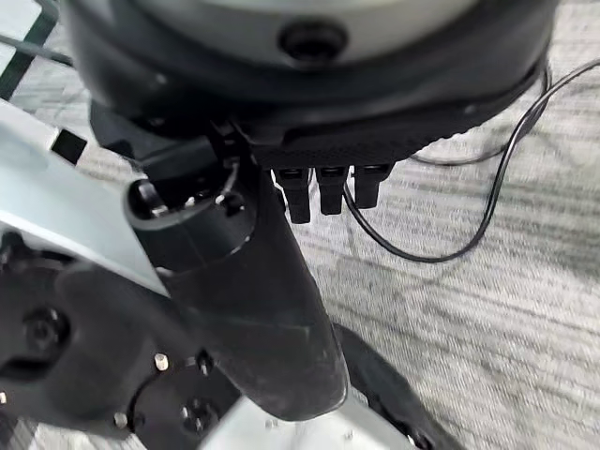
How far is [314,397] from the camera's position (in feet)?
0.335

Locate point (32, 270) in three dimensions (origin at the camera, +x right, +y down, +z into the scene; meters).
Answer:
(-0.078, 0.011, 0.084)

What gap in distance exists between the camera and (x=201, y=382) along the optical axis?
10.7 centimetres

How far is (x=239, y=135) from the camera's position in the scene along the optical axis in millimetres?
60

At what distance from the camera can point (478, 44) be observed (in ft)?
0.139

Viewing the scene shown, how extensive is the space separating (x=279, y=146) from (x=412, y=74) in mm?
30

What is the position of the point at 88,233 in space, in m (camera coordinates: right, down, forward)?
(-0.065, 0.000, 0.089)

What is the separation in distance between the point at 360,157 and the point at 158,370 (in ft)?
0.325

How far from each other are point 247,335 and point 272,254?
2.4 cm

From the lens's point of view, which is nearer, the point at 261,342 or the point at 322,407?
the point at 261,342

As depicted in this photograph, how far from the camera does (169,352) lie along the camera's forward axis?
0.100 metres

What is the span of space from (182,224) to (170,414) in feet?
0.298

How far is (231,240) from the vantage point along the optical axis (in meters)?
0.062

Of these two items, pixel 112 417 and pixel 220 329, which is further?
pixel 112 417

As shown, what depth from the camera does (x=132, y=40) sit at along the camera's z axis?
0.044 metres

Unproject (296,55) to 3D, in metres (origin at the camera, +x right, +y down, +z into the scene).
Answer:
(0.000, -0.027, 0.044)

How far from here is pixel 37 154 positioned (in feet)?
0.332

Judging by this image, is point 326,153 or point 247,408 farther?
point 247,408

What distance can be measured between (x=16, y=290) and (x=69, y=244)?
2.1cm

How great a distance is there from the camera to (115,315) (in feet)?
0.301

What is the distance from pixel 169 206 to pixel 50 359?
76mm
